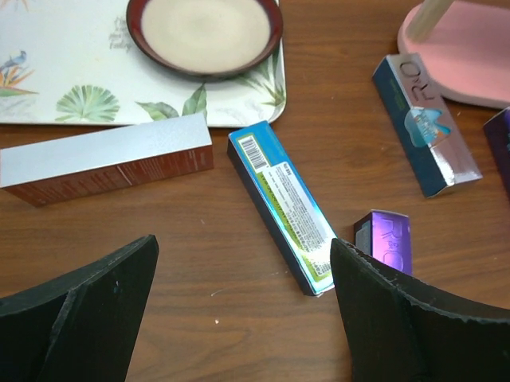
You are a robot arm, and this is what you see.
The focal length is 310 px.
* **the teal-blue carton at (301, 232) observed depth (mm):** 304
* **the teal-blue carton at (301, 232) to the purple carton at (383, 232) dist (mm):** 81
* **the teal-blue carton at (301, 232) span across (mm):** 57
